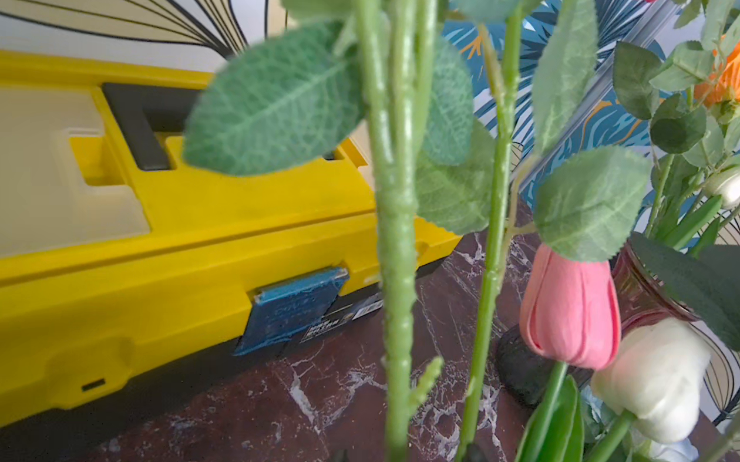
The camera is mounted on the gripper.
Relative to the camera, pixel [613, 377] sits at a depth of 5.4 in.
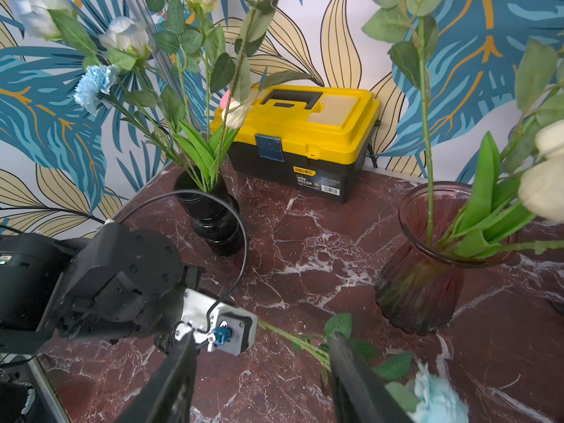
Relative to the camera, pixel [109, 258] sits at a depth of 6.7 in.
